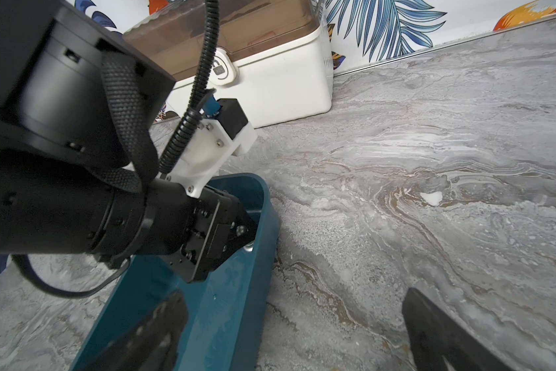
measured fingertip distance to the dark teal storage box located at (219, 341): 7.6 in
